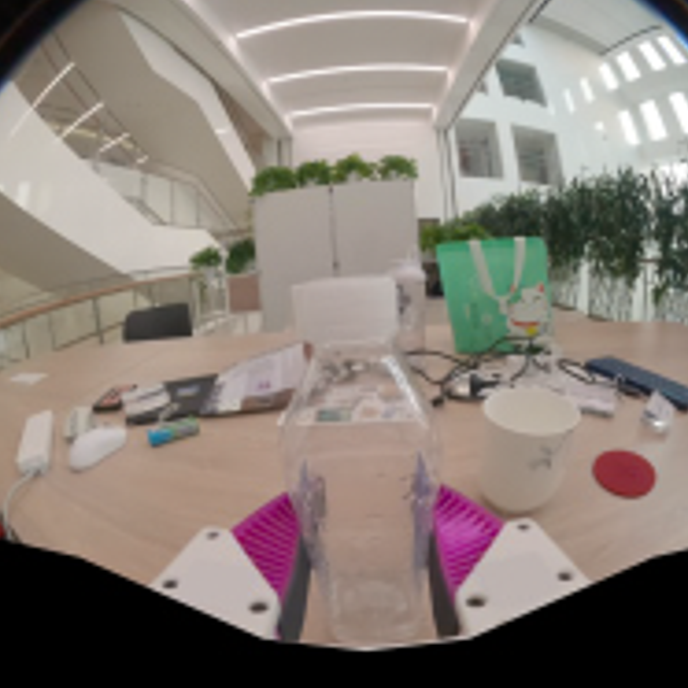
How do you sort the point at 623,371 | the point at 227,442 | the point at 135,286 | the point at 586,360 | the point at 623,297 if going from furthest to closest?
1. the point at 135,286
2. the point at 623,297
3. the point at 586,360
4. the point at 623,371
5. the point at 227,442

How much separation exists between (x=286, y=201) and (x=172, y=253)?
8.274 ft

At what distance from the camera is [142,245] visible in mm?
3588

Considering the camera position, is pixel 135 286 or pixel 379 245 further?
pixel 135 286

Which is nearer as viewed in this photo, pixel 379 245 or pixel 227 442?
pixel 227 442

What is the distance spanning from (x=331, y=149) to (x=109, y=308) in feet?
21.55

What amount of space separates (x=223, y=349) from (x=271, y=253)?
2.27 m

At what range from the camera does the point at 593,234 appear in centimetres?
228.6

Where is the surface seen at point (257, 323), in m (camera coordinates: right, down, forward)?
(-0.925, -0.220, 3.350)

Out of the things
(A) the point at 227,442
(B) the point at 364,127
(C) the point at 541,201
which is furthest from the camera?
(B) the point at 364,127

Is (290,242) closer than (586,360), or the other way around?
(586,360)

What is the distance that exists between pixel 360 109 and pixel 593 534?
8.98 m

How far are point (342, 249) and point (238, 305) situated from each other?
49.03 inches

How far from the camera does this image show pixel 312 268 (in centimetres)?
301.2

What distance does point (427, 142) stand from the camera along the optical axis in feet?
22.58

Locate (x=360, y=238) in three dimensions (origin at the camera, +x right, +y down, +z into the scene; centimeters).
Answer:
(14.5, -98.9, 291.8)

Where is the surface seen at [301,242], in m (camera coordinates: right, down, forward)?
(-0.414, -0.968, 2.963)

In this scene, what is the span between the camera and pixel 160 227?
400.6 centimetres

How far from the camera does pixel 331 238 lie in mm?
2939

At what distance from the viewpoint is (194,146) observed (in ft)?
14.69

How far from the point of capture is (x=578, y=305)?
2.83 metres

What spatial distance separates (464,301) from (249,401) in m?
0.49

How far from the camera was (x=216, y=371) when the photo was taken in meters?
0.73
